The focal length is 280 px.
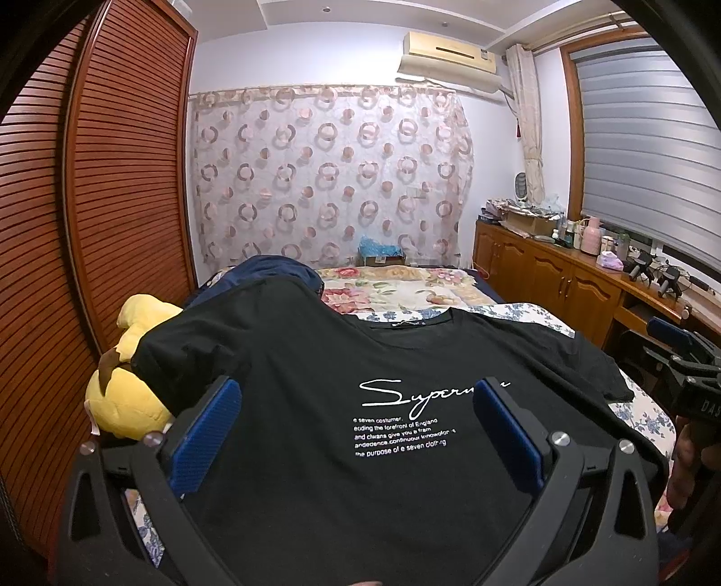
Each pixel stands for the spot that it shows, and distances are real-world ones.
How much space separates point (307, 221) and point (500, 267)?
156.2cm

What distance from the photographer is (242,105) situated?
1.64 metres

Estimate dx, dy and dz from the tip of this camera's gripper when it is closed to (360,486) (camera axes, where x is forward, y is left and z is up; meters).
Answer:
(0.072, -0.002, -0.130)

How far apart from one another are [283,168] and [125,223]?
1466 millimetres

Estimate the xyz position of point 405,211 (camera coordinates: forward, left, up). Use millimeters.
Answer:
(2143, -385, 711)

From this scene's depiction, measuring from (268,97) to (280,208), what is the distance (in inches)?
37.12

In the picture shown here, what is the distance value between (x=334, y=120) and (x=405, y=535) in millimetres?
2275

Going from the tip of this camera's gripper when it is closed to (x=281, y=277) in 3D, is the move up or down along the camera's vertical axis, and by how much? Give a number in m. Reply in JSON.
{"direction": "up", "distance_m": 0.067}

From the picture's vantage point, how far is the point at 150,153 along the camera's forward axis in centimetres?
74.0

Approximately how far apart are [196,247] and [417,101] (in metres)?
2.20

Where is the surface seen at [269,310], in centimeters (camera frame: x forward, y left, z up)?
(34.6, 11.5, -1.5)

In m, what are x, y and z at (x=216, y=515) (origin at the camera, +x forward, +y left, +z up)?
(0.154, 0.117, -0.179)

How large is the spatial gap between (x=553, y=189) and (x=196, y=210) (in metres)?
2.89

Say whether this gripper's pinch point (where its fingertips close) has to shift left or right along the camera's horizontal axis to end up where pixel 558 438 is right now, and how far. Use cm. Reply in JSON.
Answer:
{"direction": "right", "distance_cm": 6.3}

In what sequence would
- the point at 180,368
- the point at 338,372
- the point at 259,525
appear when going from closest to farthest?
1. the point at 259,525
2. the point at 180,368
3. the point at 338,372

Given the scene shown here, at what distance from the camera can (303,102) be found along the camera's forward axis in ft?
5.61

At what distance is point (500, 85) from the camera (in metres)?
1.63

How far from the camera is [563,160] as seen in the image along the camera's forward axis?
146.1cm

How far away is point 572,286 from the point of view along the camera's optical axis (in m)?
1.19

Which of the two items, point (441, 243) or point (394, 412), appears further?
point (441, 243)

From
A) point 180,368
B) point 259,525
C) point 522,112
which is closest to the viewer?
point 259,525

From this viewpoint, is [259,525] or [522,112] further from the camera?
[522,112]

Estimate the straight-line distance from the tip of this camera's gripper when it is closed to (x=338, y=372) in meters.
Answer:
0.22

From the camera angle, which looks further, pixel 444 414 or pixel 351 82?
pixel 351 82

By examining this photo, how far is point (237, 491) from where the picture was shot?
18.0 centimetres

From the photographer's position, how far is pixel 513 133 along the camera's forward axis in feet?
6.28

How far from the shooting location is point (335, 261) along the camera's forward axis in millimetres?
2253
